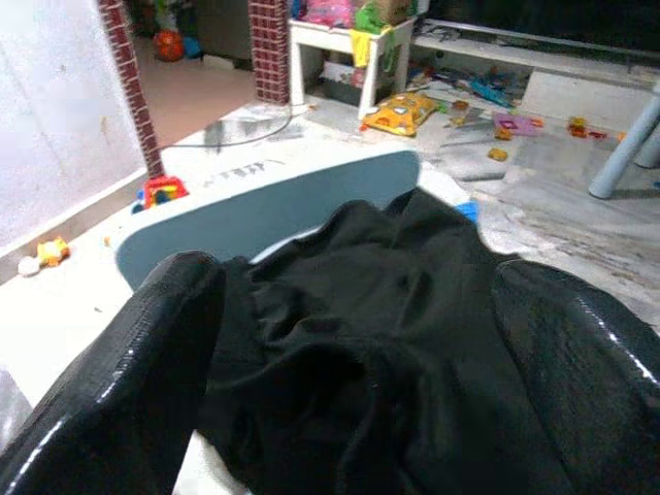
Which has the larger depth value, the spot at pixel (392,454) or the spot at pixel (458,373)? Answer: the spot at pixel (458,373)
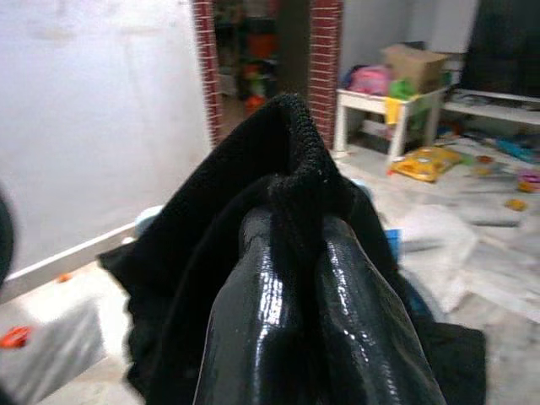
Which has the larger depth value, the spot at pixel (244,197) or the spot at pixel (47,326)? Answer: the spot at pixel (47,326)
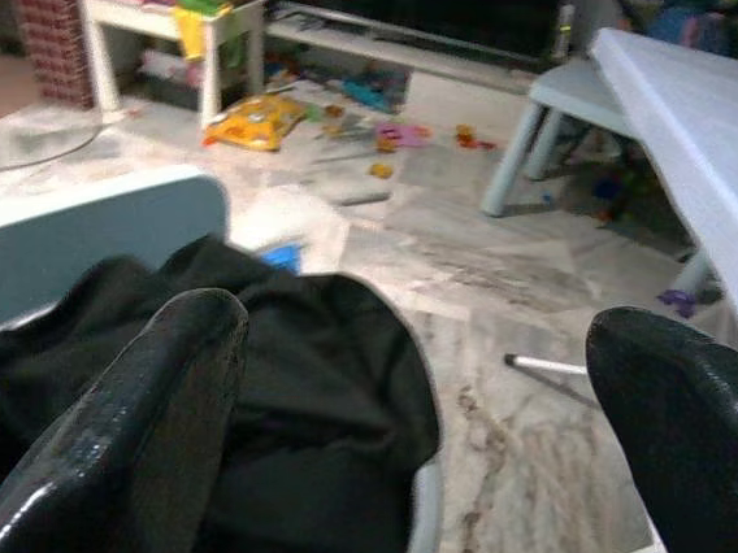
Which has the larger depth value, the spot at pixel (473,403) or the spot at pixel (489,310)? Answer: the spot at pixel (489,310)
